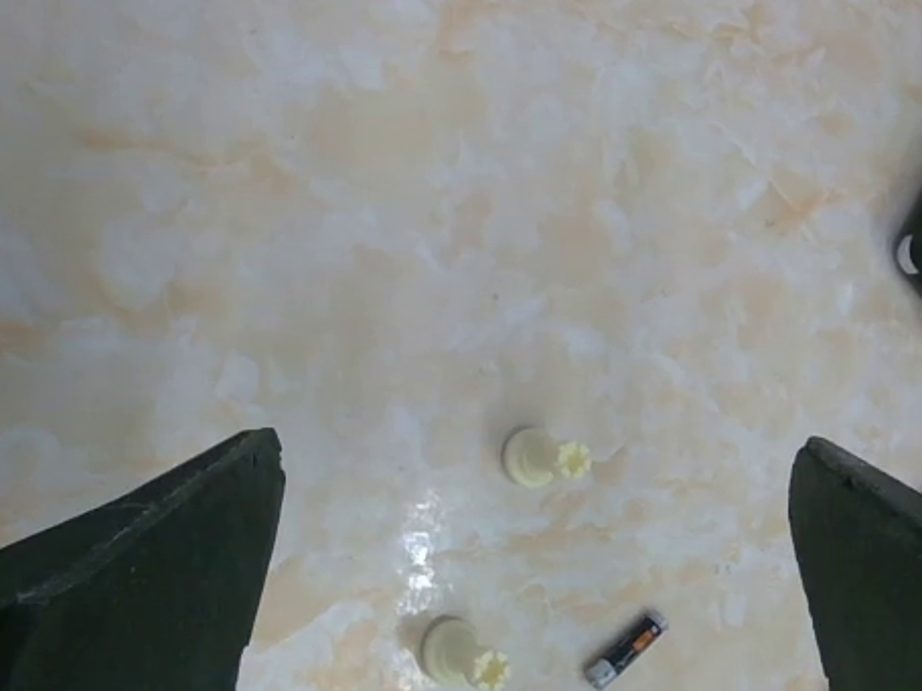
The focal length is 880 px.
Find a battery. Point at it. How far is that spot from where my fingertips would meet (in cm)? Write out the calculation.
Where the fingertips would meet: pixel (527, 460), depth ≈ 14.9 cm
Battery: pixel (641, 635), depth ≈ 37.8 cm
Forward = object depth - fingertip depth = 37.8 - 14.9 = 22.9 cm
Right of the fingertips ≈ 4.9 cm
Down from the fingertips ≈ 10.5 cm
Total distance = √(forward² + right² + down²) = √(22.9² + 4.9² + 10.5²) = 25.7 cm
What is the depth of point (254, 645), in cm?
30.6
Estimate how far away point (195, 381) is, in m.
0.303
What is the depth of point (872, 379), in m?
0.474
